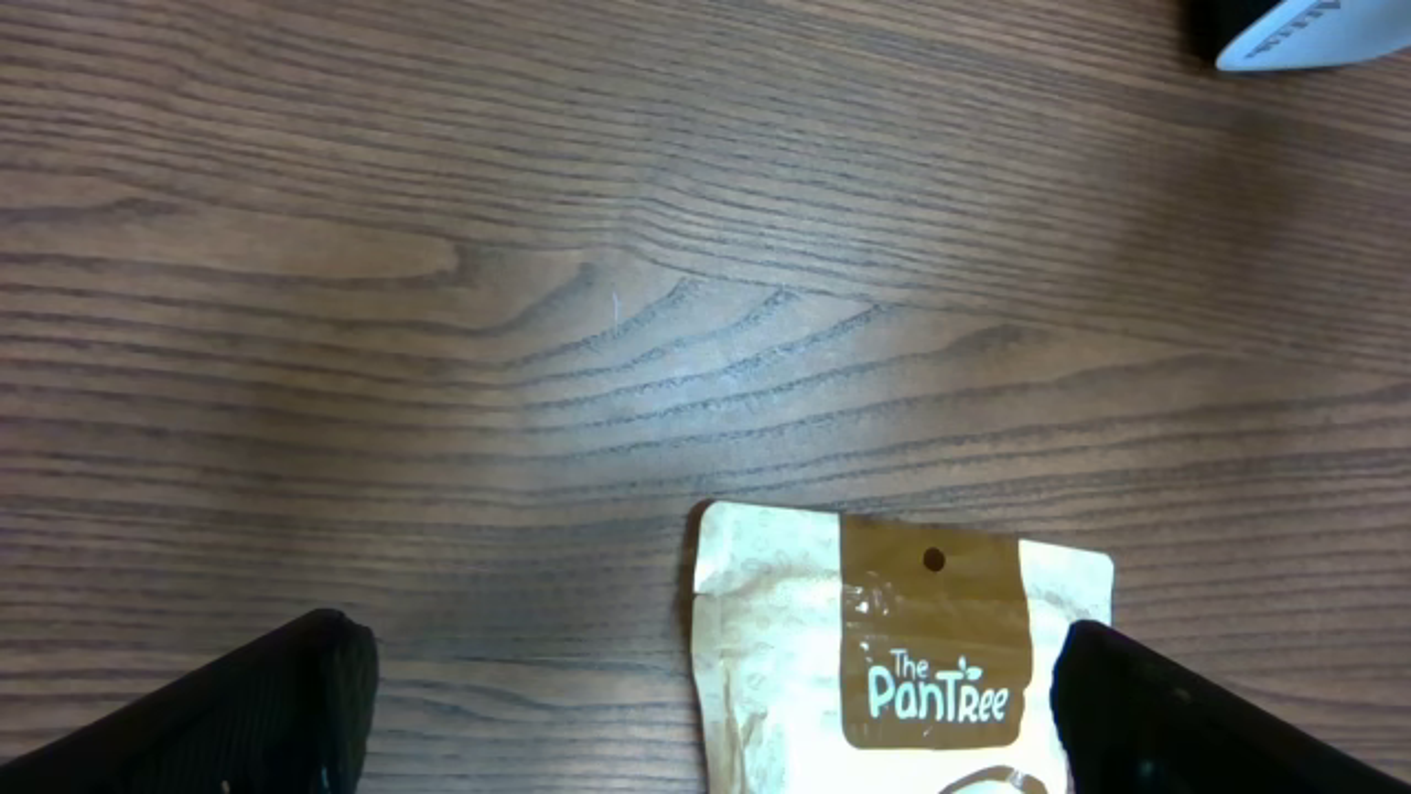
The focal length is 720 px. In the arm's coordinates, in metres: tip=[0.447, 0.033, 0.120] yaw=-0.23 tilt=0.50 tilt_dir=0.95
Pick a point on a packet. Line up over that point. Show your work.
Packet: at (878, 627)
Going straight down, the gripper lands at: (617, 511)
Offset right in the image ≈ 0.076 m
Offset up in the image ≈ -0.032 m
Image right, in the arm's axes = (cos(yaw), sin(yaw)) = (cos(-0.23), sin(-0.23)) = (0.974, -0.228)
Image up, in the arm's axes = (-sin(yaw), cos(yaw)) = (0.228, 0.974)
Move = offset right × image right + offset up × image up = 0.076 × (0.974, -0.228) + (-0.032) × (0.228, 0.974) = (0.067, -0.048) m
Target = tip + move = (0.447, 0.033) + (0.067, -0.048) = (0.514, -0.015) m
Length of the move = √(0.067² + (-0.048)²) = 0.082 m
Lined up before moving (within 0.02 m)? 0.082 ≥ 0.02, so no
